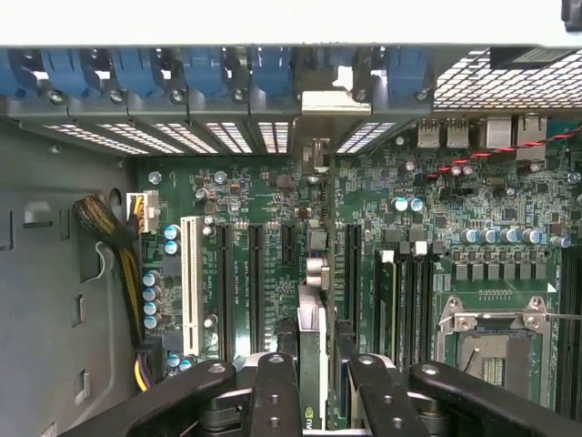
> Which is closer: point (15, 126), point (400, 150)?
Point (15, 126)
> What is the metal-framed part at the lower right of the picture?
A processor socket
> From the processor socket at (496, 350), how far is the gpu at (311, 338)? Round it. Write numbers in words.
Seventeen centimetres
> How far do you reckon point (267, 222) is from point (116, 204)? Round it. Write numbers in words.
Nine centimetres
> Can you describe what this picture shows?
A black robotic gripper reaches into an open computer case with a green circuit board, expansion slots and bundled cables.
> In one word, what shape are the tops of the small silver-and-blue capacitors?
Round
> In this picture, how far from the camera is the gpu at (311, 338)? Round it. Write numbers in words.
Thirteen centimetres
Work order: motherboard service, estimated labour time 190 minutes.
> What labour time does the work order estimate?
190 minutes
